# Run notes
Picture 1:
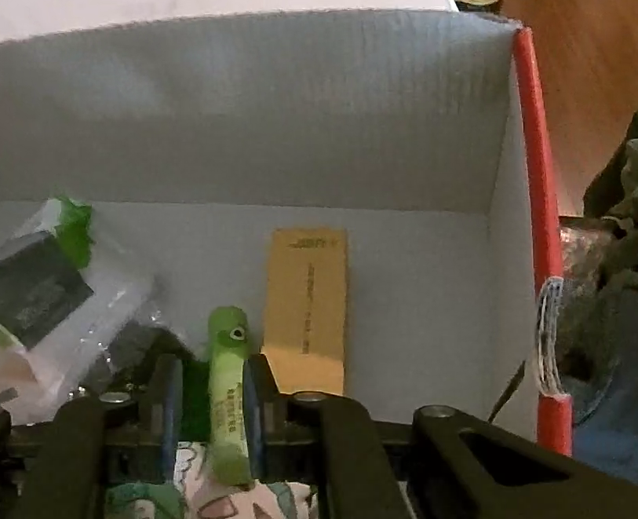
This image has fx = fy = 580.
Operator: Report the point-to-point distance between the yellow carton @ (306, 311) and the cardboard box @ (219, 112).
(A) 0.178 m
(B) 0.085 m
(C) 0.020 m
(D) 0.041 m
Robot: B
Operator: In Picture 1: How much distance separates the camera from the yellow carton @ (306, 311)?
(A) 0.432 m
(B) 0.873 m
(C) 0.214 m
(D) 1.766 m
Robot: C
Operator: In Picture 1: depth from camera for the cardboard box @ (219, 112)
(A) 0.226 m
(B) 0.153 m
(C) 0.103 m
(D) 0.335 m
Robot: A
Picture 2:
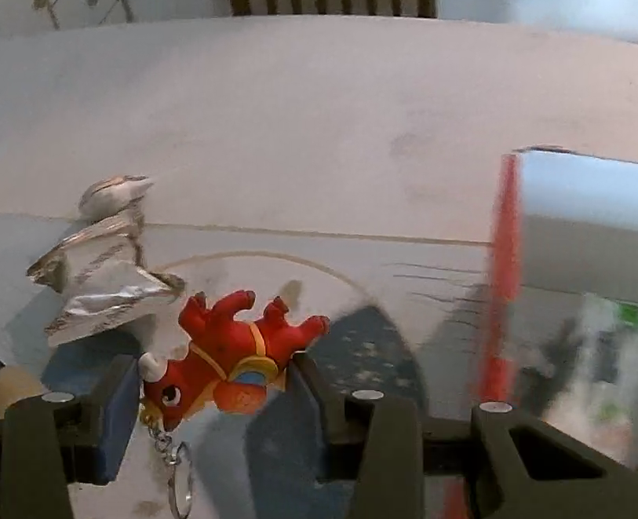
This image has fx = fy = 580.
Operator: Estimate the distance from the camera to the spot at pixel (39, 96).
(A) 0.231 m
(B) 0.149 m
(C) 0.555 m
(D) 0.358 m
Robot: C
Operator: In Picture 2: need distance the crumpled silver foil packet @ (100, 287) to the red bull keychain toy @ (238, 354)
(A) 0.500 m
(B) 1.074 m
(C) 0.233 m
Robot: C
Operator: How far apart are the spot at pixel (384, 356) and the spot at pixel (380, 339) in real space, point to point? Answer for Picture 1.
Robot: 0.007 m.
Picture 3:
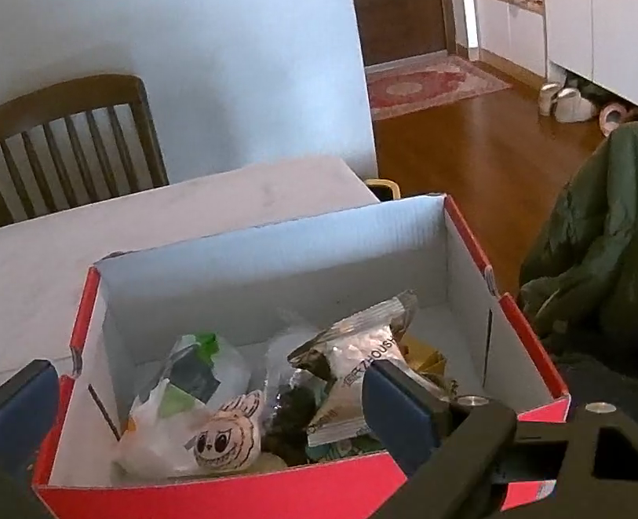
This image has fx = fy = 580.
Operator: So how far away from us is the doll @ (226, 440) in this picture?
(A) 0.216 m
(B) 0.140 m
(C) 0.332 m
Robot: C
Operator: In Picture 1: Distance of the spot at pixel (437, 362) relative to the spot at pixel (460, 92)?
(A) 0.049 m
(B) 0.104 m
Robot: B
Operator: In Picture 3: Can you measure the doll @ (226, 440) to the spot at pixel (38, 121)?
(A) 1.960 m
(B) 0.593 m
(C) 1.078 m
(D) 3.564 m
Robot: C
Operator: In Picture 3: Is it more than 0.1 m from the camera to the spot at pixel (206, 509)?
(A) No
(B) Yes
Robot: B
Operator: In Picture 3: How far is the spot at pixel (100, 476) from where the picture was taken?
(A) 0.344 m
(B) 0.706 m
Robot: A
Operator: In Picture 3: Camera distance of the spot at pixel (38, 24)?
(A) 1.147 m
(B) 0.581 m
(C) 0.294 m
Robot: A
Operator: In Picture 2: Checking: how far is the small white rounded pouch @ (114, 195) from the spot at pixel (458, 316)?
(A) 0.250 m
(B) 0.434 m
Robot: A
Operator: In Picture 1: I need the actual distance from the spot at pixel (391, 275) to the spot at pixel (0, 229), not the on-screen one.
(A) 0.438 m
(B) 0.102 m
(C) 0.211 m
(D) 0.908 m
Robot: C
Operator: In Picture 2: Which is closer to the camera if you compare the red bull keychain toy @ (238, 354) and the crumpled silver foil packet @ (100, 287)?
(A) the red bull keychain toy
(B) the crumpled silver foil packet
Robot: A
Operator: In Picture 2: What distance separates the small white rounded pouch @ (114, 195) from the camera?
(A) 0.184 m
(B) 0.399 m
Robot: B
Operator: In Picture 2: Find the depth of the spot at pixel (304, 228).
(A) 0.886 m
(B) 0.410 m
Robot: B
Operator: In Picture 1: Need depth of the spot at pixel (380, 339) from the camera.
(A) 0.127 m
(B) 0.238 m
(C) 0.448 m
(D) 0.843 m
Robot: B
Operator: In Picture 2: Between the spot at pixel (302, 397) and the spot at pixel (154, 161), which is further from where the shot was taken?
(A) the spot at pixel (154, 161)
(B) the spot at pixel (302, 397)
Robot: A
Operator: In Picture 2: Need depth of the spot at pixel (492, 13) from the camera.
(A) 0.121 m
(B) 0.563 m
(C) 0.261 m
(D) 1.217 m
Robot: D
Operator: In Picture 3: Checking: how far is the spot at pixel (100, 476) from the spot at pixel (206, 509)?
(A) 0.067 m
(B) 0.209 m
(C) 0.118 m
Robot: C
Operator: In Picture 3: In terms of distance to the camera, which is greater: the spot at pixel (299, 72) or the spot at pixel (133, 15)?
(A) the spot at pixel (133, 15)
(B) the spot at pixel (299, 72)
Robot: B
